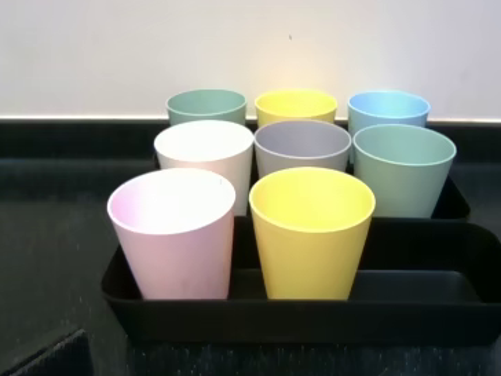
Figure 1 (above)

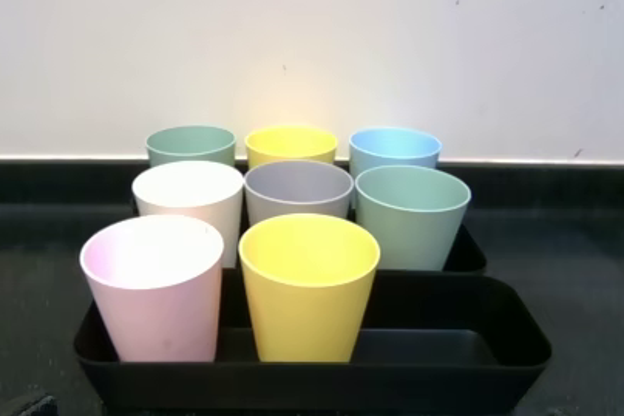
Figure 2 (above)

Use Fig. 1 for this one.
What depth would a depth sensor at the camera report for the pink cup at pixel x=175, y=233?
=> Roughly 23.8 cm
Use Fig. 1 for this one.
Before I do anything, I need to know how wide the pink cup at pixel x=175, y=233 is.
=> Roughly 6.6 cm
